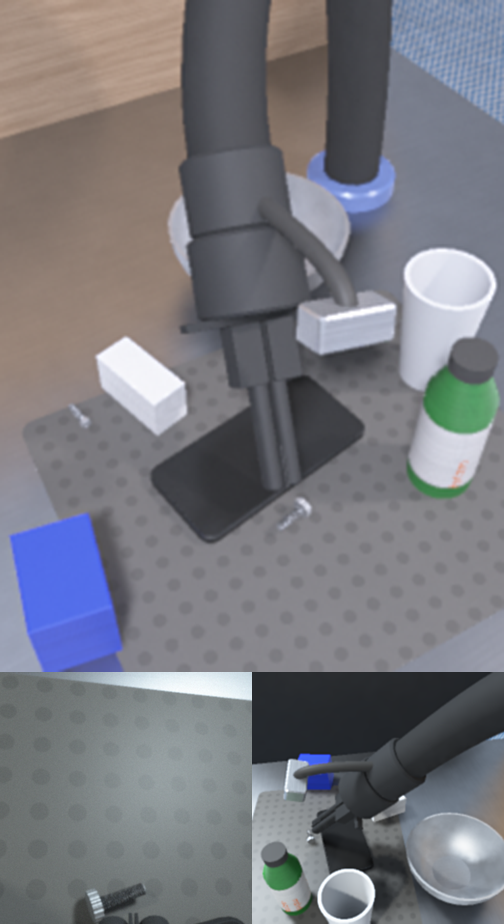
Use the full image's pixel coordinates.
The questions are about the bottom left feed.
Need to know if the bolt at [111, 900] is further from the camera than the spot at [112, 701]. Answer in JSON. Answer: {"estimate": false}
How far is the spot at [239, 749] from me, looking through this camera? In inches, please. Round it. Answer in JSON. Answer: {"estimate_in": 8}
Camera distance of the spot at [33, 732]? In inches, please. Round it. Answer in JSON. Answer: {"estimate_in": 7}
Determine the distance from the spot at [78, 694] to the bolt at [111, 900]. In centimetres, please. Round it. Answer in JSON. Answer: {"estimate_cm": 11}
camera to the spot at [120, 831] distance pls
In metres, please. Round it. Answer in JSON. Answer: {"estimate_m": 0.17}
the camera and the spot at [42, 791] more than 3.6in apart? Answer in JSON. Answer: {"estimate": true}
